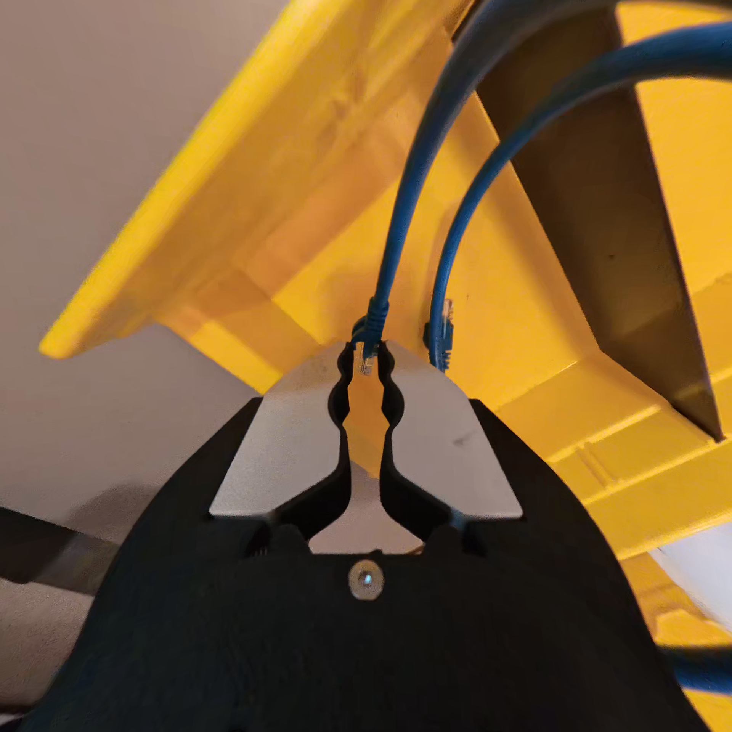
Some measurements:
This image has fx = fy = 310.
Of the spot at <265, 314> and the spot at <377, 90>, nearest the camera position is the spot at <377, 90>.
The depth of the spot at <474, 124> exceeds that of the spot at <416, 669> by 90 mm.
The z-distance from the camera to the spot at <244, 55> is 119 mm.
